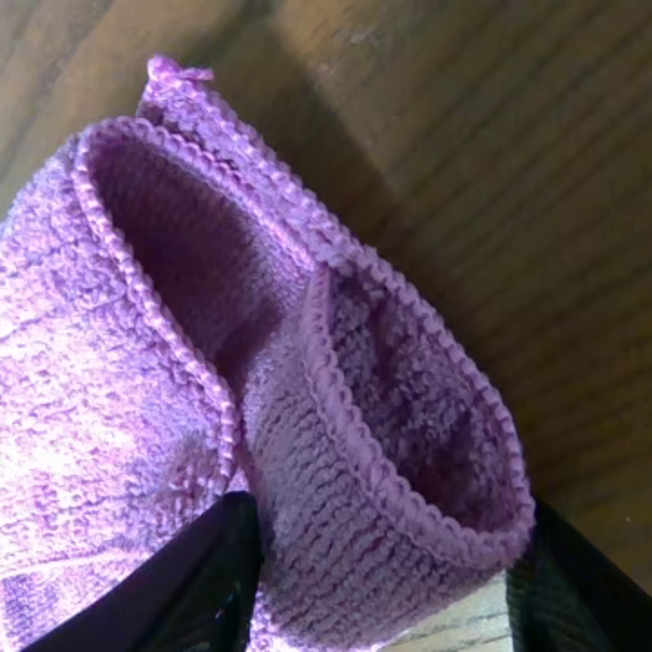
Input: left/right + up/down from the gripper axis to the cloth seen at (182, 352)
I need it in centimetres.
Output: You'd move 3.3 cm left and 2.6 cm up.
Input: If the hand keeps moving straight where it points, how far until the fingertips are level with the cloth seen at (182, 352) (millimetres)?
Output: About 15 mm, forward only.
